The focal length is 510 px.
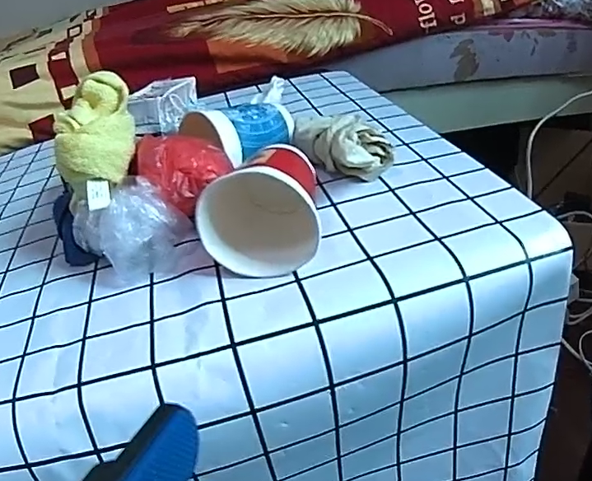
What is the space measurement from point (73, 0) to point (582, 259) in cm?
213.2

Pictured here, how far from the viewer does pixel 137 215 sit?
32.3 centimetres

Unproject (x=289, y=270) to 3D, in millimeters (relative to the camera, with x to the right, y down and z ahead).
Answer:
(-4, 18, 309)

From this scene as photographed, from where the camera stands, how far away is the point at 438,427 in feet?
1.11

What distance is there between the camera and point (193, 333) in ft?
0.91

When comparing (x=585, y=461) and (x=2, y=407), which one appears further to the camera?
(x=585, y=461)

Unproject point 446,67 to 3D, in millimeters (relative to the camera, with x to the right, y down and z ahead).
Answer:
(262, -319, 848)

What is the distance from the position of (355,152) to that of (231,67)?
0.45 meters

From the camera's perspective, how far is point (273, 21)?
75.2 cm

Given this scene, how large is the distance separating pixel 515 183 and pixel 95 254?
0.97m

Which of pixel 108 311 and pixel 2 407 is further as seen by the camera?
pixel 108 311

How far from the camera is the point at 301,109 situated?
578 millimetres

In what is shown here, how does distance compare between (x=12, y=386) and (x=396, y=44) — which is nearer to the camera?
(x=12, y=386)

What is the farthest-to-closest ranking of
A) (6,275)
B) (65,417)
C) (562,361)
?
(562,361)
(6,275)
(65,417)

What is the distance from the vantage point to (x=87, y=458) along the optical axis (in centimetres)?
24.4

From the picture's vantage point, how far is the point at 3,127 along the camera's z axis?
68.0 cm

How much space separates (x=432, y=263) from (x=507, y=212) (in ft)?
0.26

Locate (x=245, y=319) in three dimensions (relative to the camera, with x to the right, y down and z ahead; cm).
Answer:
(-2.9, 4.4, 28.0)

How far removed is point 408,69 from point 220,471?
746 millimetres

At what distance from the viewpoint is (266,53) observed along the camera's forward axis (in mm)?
734

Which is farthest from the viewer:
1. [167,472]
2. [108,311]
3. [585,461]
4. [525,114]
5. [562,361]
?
[525,114]

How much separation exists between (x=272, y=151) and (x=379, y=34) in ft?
1.77

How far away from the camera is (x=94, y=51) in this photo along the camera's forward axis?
714mm
